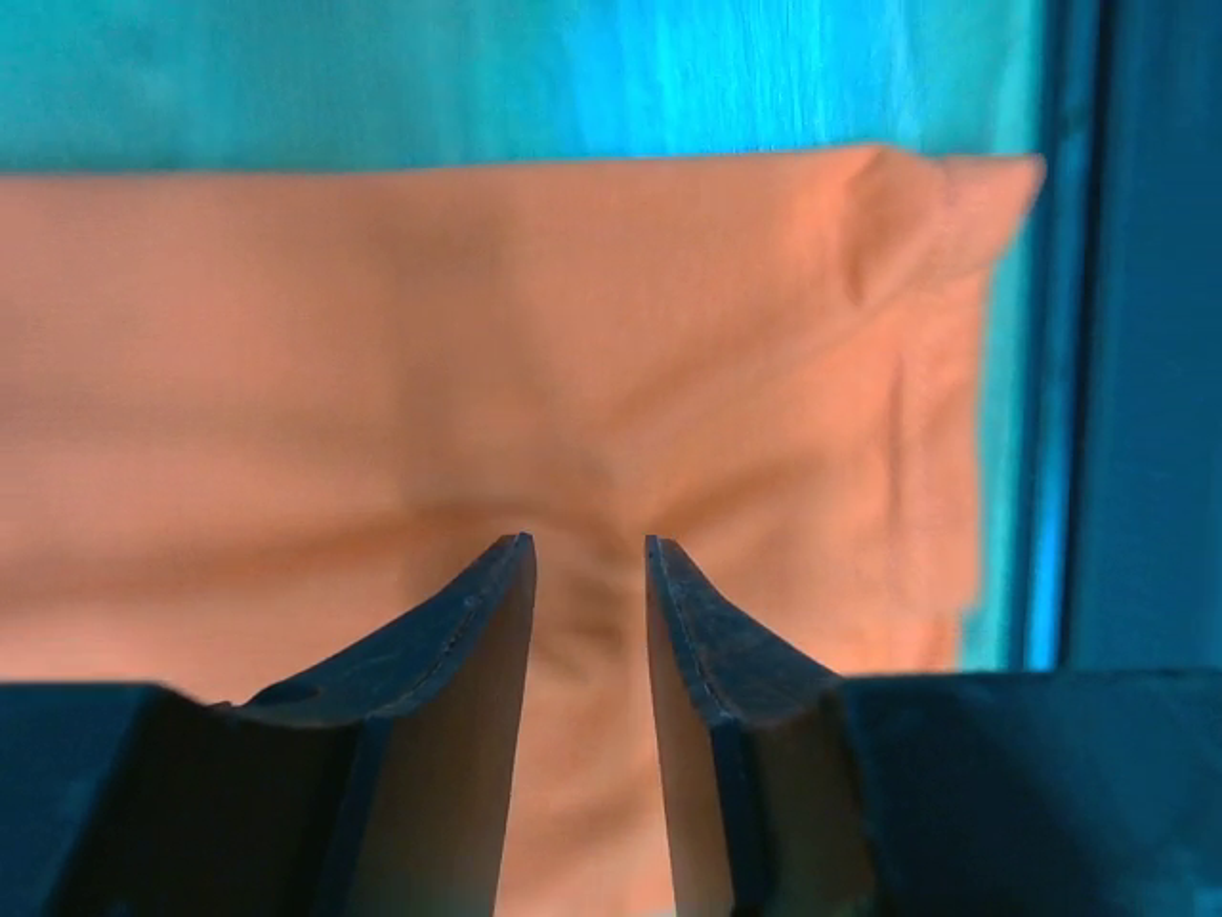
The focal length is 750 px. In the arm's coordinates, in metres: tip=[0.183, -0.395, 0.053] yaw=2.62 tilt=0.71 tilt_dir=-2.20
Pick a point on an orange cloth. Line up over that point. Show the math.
Orange cloth: at (287, 392)
Spot straight below the gripper: (579, 510)
Error right in the image ≈ -0.065 m
Error up in the image ≈ 0.029 m
Image right, in the arm's axes = (cos(yaw), sin(yaw)) = (cos(2.62), sin(2.62)) = (-0.867, 0.498)
Image up, in the arm's axes = (-sin(yaw), cos(yaw)) = (-0.498, -0.867)
Move = error right × image right + error up × image up = -0.065 × (-0.867, 0.498) + 0.029 × (-0.498, -0.867) = (0.042, -0.058) m
Goal = tip + move = (0.183, -0.395) + (0.042, -0.058) = (0.225, -0.453) m
Distance to move = √(0.042² + (-0.058)²) = 0.072 m
Lined up already (within 0.02 m)? 0.072 ≥ 0.02, so no
